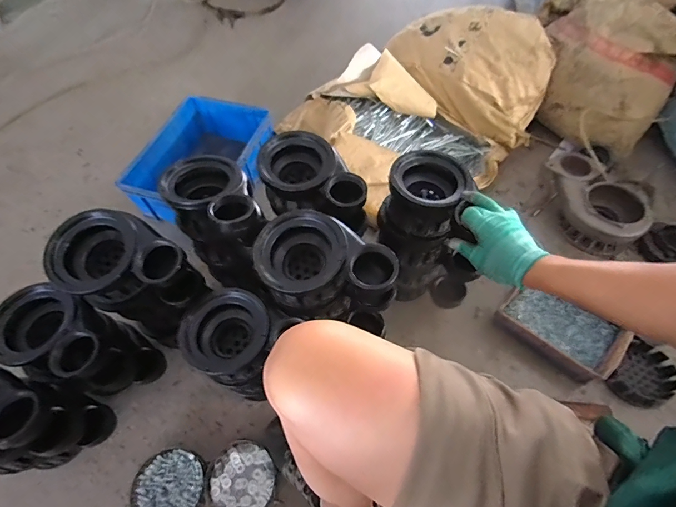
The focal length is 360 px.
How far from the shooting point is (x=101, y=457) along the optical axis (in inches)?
28.82

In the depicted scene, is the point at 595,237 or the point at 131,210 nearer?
the point at 595,237

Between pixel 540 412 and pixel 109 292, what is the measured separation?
0.634 metres

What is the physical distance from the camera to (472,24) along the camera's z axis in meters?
1.083

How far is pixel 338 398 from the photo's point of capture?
1.100 feet

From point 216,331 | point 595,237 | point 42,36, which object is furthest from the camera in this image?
point 42,36

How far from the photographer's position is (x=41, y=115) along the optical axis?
1.289 metres

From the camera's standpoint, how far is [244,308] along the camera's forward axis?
0.629 m

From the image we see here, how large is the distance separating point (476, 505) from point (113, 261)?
0.681 meters

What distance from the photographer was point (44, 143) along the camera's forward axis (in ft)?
3.959

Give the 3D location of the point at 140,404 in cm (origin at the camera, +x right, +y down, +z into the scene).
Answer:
(-42.6, 32.7, 78.7)

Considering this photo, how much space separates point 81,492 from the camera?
69.9 centimetres

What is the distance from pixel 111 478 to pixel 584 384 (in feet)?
3.226

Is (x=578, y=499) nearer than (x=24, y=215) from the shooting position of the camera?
Yes

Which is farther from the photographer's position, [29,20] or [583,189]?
[29,20]

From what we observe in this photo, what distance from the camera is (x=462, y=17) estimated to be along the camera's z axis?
1.097 m

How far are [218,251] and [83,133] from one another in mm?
880

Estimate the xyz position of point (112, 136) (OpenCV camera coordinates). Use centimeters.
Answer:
(-74.6, -38.7, 120.5)

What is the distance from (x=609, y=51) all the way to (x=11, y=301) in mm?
1474

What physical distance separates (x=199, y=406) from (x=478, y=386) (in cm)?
62.1

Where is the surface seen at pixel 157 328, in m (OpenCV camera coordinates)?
(-0.383, 0.159, 0.774)

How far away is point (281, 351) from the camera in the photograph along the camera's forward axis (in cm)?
36.6

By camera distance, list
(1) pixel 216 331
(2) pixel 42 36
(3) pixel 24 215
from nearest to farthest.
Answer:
(1) pixel 216 331, (3) pixel 24 215, (2) pixel 42 36
